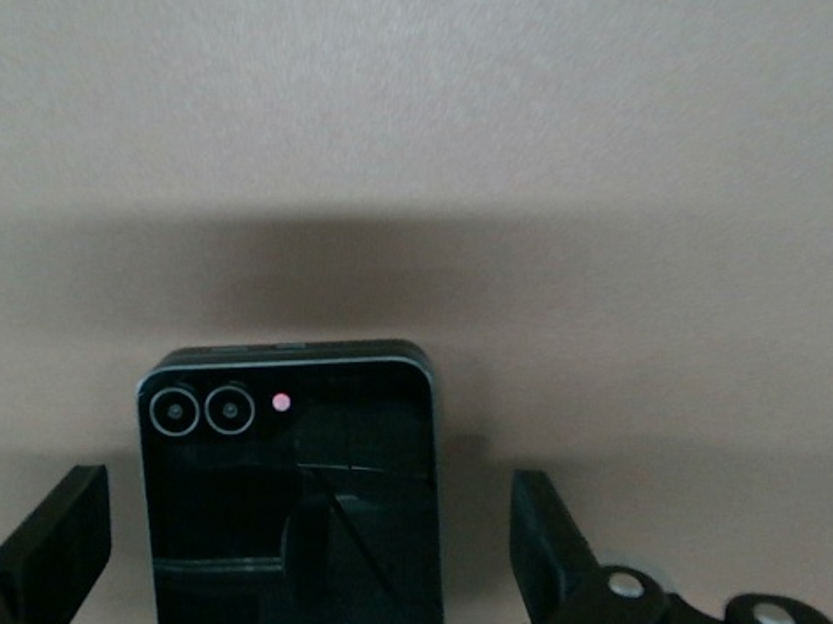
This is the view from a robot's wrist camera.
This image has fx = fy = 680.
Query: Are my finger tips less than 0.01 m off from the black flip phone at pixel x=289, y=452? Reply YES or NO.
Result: NO
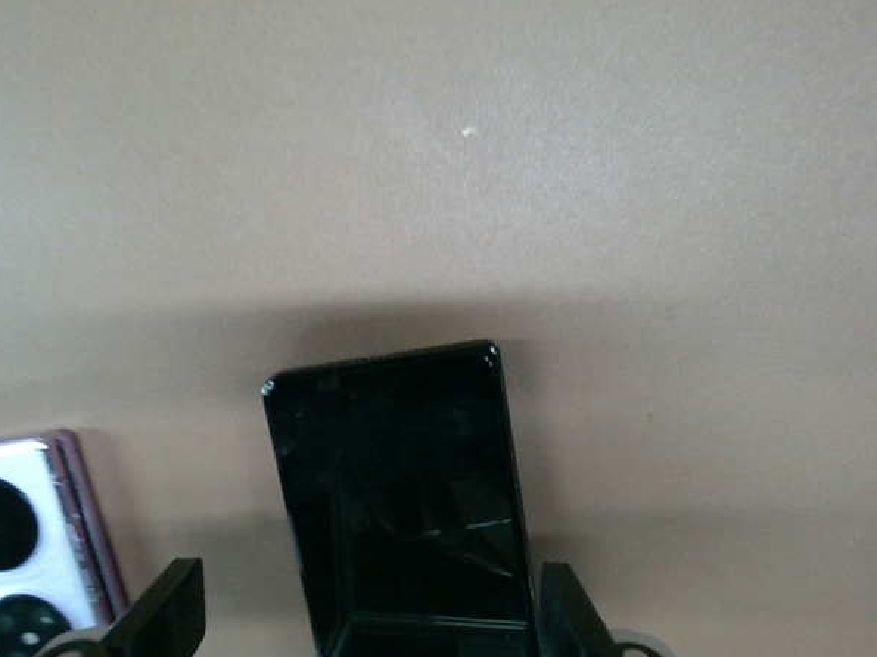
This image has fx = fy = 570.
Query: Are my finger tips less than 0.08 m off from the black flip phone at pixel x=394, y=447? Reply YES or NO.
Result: YES
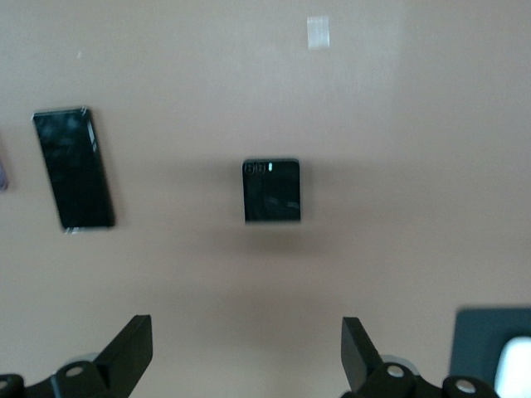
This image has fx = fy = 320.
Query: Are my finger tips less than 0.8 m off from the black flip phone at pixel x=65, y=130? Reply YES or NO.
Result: YES
